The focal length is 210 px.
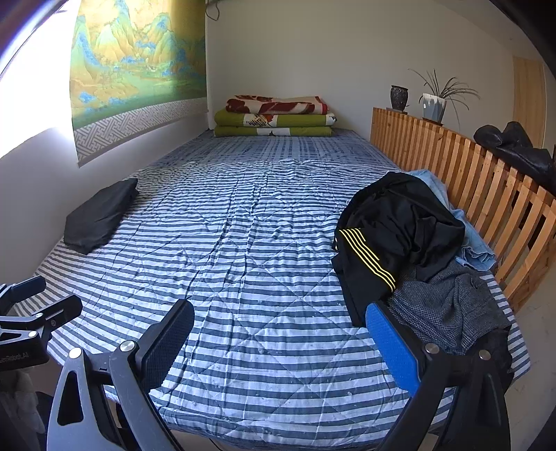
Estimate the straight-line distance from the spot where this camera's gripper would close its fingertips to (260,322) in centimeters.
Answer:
19.0

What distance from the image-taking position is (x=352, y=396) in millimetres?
201

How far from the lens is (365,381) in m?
0.21

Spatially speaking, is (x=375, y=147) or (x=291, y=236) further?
(x=375, y=147)

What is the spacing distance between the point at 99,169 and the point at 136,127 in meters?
0.32

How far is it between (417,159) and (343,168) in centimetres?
36.1

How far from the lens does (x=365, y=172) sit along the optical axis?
2.496ft

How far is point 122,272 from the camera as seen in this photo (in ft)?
1.23

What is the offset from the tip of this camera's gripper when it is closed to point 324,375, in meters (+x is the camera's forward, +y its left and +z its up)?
(0.100, -0.058, -0.136)

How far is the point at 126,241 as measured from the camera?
457 millimetres

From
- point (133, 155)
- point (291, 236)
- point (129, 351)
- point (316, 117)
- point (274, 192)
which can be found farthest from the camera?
point (316, 117)

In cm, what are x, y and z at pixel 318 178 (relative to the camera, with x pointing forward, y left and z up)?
(70.6, -13.8, 20.8)

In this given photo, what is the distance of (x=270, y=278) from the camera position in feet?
1.20

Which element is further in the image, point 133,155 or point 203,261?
point 133,155

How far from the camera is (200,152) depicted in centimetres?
106.6

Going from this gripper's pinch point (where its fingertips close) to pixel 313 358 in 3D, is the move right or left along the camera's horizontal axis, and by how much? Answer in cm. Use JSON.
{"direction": "right", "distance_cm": 4.5}

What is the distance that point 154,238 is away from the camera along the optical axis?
46.4 centimetres

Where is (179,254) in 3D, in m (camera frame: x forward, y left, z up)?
(0.420, 0.207, -0.032)

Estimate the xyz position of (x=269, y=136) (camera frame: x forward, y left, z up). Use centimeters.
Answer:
(135.6, 5.8, 70.5)

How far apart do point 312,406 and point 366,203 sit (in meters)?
0.39

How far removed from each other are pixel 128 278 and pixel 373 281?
463 mm

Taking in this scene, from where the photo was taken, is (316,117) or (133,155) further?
(316,117)

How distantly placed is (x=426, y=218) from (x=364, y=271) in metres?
0.18

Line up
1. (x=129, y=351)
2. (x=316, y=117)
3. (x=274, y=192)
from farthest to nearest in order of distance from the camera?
(x=316, y=117)
(x=274, y=192)
(x=129, y=351)

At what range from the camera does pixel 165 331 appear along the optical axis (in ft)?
0.26

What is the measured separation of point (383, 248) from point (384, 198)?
13.3 centimetres

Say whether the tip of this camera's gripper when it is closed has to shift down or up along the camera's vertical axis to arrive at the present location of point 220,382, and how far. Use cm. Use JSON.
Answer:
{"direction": "down", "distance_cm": 14.6}
